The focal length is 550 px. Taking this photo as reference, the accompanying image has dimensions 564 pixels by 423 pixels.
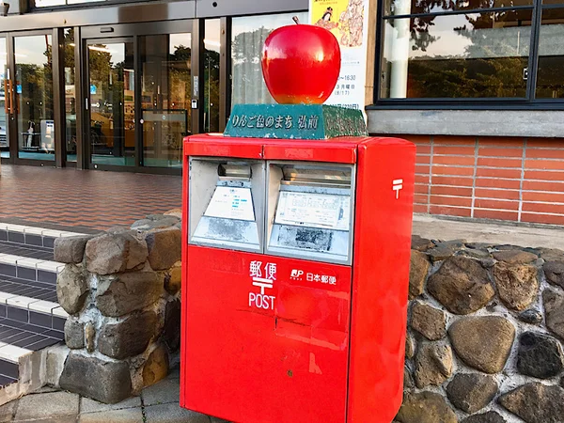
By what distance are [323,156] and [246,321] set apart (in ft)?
2.50

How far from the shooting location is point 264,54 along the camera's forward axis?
2311 mm

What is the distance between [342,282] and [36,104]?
11.4 metres

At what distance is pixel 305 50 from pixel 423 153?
2.65 m

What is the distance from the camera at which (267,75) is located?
7.56 feet

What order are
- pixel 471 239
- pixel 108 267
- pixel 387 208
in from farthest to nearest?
pixel 471 239 > pixel 108 267 > pixel 387 208

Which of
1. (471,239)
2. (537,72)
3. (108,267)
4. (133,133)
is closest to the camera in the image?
(108,267)

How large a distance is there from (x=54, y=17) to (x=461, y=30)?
27.7ft

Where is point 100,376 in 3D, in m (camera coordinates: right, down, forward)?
(-0.99, 0.90, 3.02)

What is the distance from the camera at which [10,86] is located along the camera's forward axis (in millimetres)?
11796

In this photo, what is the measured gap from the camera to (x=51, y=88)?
11.4 metres

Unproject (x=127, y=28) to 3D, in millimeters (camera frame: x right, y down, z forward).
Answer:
(-2807, -3319, 10023)

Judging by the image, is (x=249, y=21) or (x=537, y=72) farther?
(x=249, y=21)

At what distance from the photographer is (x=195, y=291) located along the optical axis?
7.85 ft

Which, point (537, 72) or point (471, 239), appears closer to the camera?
point (471, 239)

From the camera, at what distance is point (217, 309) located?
7.68ft

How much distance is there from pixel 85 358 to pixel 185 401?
2.97ft

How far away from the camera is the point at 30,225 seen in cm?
468

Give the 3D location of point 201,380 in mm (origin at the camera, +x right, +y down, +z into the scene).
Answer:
(-355, 746, 2437)

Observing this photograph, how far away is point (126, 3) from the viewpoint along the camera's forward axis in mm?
10038

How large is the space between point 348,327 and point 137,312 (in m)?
1.48

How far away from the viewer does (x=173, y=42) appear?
982 centimetres

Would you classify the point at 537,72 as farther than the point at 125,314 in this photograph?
Yes
